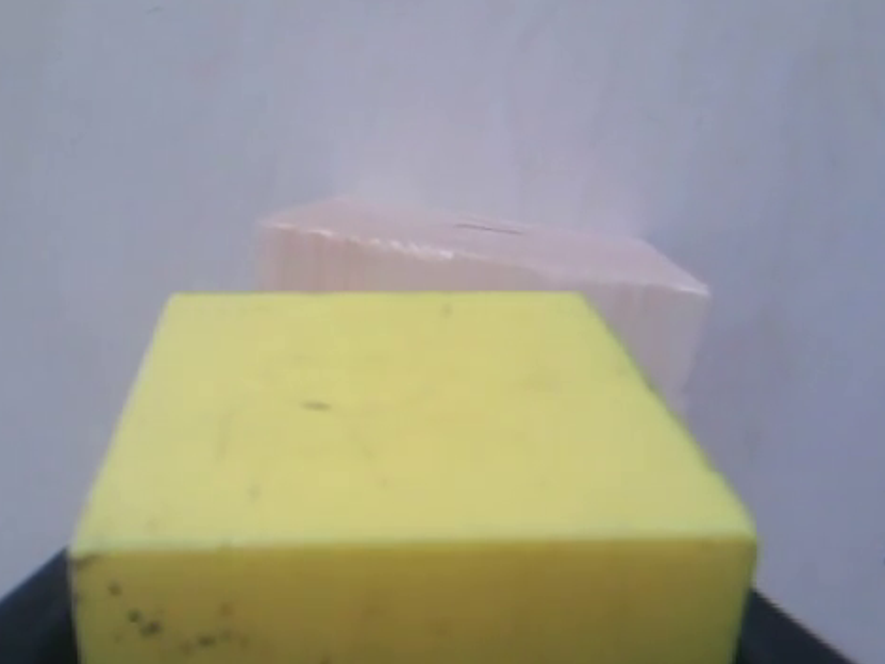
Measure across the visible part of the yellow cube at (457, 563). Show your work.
Actual size ≈ 5.1 cm
Edges: (70, 563), (755, 563)
Size in pixels = 755 - 70 = 685 px
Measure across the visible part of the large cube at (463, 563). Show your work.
Actual size ≈ 5.0 cm
Edges: (72, 563), (751, 563)
Size in pixels = 751 - 72 = 679 px
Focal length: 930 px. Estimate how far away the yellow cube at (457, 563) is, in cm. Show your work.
Distance from the camera = focal length × actual size / size in pixels = 930 × 5.1 / 685 = 6.9 cm
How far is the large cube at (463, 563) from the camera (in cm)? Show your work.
Distance from the camera = focal length × actual size / size in pixels = 930 × 5.0 / 679 = 6.8 cm
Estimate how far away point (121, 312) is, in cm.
24.6
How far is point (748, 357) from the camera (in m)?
0.231
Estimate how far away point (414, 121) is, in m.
0.228
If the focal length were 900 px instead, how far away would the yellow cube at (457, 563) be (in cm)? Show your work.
Distance from the camera = focal length × actual size / size in pixels = 900 × 5.1 / 685 = 6.7 cm
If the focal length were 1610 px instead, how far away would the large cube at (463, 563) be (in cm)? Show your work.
Distance from the camera = focal length × actual size / size in pixels = 1610 × 5.0 / 679 = 11.9 cm
